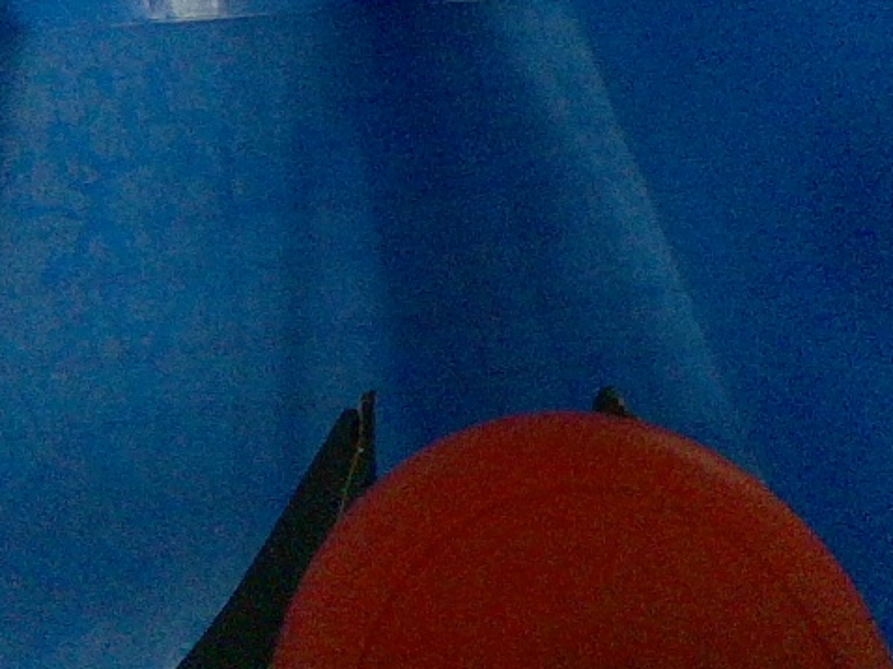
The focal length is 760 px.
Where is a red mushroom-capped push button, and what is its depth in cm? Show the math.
Pixel: (581, 563)
Endpoints: (314, 556), (832, 556)
Apparent size = 832 - 314 = 518 px
Physical size ≈ 4.5 cm
Distance from the camera = focal length * physical size / apparent size = 760 * 4.5 / 518 = 6.6 cm
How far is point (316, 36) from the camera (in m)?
0.40
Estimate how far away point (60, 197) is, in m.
0.34
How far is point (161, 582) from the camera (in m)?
0.26
